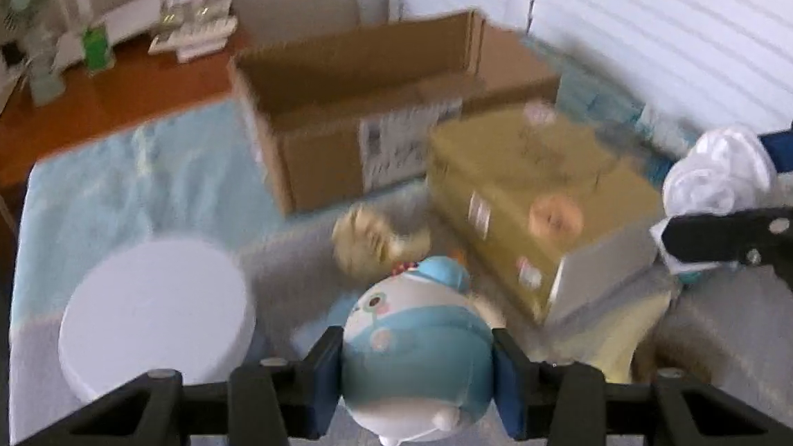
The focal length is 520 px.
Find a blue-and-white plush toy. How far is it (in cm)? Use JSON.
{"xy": [415, 362], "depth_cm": 12.2}
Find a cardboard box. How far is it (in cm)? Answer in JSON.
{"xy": [345, 100], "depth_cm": 45.2}
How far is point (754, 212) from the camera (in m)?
0.144
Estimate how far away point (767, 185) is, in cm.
16.3
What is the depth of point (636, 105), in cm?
46.9
